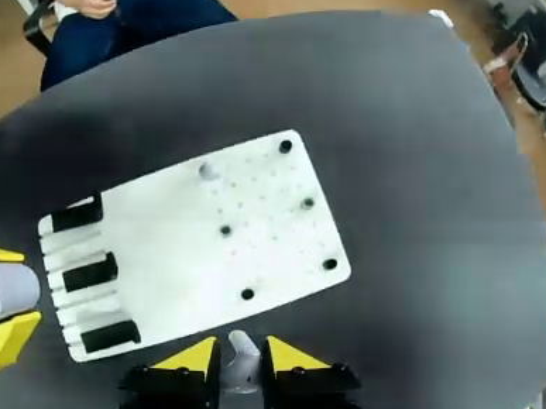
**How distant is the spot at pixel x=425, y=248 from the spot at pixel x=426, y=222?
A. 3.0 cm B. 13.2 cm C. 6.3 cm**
A.

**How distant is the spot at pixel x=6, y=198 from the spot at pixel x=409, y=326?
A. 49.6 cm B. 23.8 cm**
A.

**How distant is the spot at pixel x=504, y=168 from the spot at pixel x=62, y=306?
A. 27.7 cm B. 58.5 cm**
B.

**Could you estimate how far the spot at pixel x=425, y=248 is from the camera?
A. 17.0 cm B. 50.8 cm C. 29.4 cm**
C.

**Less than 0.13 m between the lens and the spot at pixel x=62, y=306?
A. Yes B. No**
B.

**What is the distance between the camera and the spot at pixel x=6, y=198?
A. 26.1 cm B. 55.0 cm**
A.

